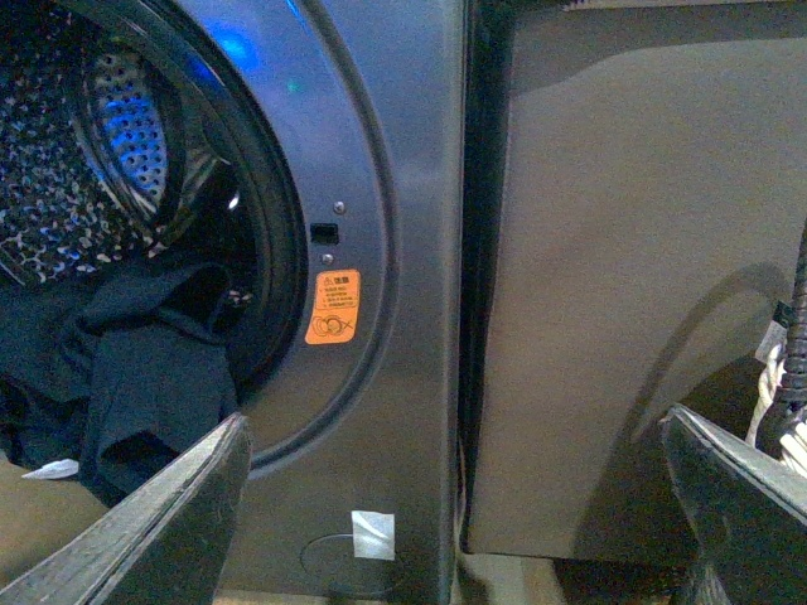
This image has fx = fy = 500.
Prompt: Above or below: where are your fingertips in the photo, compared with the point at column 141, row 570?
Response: above

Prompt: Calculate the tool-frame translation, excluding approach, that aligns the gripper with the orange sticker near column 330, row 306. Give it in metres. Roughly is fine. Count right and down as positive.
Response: -0.06, 0.11

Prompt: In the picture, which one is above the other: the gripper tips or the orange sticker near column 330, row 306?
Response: the orange sticker near column 330, row 306

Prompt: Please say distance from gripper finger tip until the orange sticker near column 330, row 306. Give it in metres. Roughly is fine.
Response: 0.26

